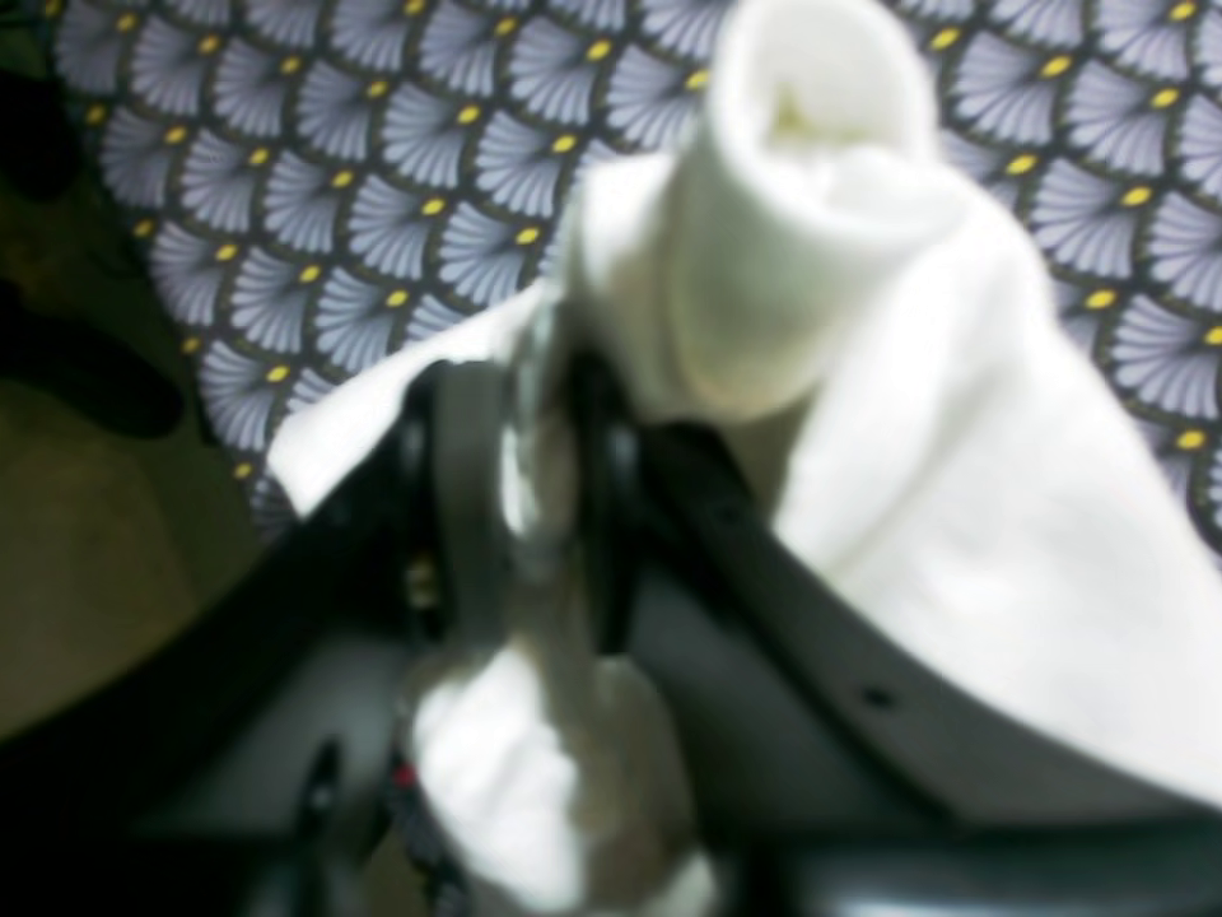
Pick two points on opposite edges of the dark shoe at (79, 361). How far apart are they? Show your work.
Physical span ≈ 10.8 cm
Edge pixels: (61, 400), (94, 330)
Span in pixels = √((94 − 61)² + (400 − 330)²) = 77 px
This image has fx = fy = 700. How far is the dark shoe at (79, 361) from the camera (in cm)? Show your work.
Distance from the camera = focal length × physical span / span in pixels = 700 × 10.8 / 77 = 98.2 cm
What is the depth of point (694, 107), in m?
0.183
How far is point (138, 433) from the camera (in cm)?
100.8
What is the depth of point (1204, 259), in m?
0.165
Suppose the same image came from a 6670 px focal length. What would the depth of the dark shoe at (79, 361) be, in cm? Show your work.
Distance from the camera = focal length × physical span / span in pixels = 6670 × 10.8 / 77 = 935.5 cm
